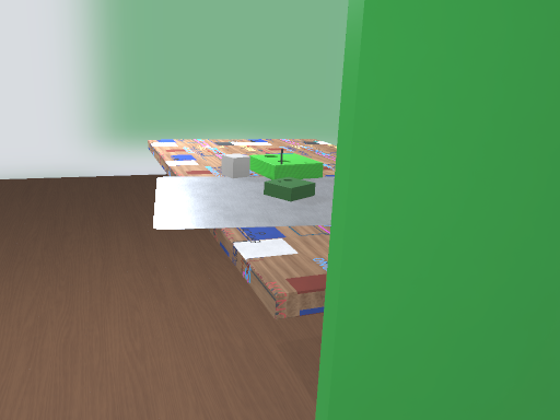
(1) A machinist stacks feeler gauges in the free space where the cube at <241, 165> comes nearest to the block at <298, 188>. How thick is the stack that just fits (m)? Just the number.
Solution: 0.130
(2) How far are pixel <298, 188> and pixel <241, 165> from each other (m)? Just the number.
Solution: 0.205
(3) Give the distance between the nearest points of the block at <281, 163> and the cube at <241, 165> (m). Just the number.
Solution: 0.032
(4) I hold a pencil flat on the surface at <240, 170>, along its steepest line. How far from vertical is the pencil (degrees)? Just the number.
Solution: 0
